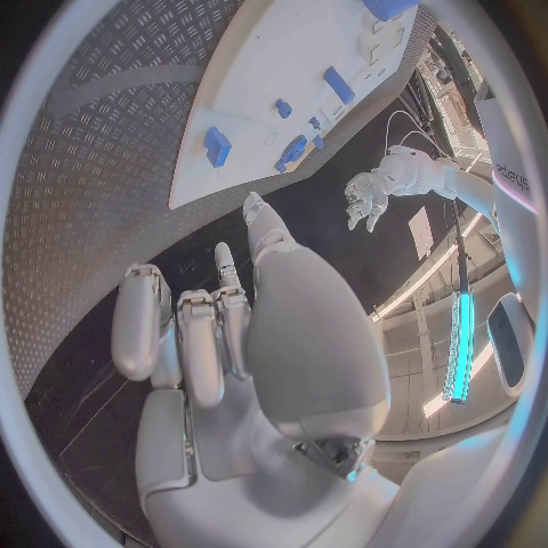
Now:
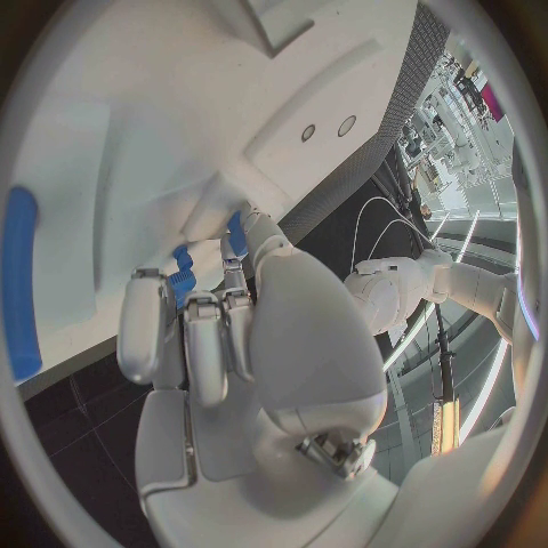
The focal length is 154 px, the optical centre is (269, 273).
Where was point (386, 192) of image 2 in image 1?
[410, 110]
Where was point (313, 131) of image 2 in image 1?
[368, 73]
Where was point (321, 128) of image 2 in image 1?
[371, 72]
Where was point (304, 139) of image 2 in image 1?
[364, 76]
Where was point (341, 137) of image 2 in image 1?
[377, 74]
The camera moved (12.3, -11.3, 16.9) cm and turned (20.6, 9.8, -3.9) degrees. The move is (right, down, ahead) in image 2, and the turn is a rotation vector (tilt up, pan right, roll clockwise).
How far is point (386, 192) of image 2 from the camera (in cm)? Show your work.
Same point in image 1: (410, 110)
Lens distortion: too large to triangulate
Depth ≈ 48.8 cm
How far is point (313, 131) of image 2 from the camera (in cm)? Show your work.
Same point in image 1: (368, 73)
Lens distortion: too large to triangulate
Depth ≈ 9.1 cm
